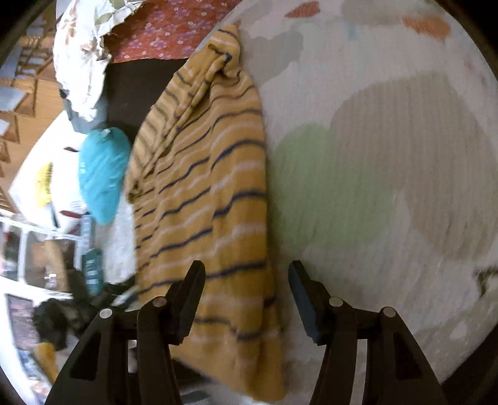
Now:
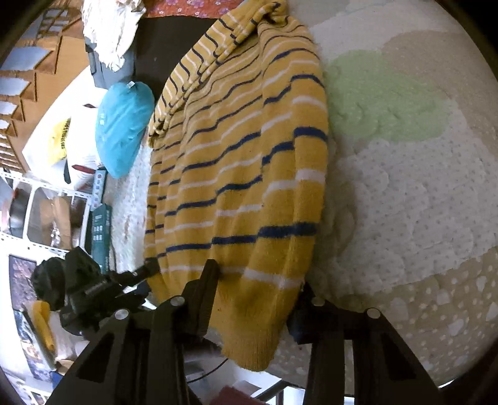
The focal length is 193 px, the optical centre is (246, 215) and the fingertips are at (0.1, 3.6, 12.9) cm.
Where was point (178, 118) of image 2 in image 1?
[150, 183]
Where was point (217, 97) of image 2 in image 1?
[179, 172]
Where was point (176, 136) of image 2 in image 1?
[150, 204]
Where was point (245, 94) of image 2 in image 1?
[202, 177]
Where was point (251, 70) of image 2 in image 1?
[205, 145]
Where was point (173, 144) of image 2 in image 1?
[149, 212]
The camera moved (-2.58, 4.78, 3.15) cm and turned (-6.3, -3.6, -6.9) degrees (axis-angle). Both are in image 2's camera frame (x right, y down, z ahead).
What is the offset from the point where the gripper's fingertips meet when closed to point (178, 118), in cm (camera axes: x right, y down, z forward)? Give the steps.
Same point in image 1: (150, 183)
Lens distortion: too large to triangulate
Estimated depth ~ 27.3 cm
Right of the camera ~ -11.1 cm
Down from the camera ~ -15.8 cm
Offset = (right, down, depth) - fingertips = (-11.1, -15.8, 27.3) - (0.1, 3.6, 12.9) = (-11.2, -19.4, 14.4) cm
Would closing now pinch that exact spot? no
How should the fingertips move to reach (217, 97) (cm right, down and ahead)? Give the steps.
Same point in image 1: (179, 172)
Lens distortion: too large to triangulate
Estimated depth ~ 19.1 cm
Right of the camera ~ -3.4 cm
Down from the camera ~ -13.7 cm
Offset = (right, down, depth) - fingertips = (-3.4, -13.7, 19.1) - (0.1, 3.6, 12.9) = (-3.5, -17.3, 6.2) cm
Would closing now pinch that exact spot? no
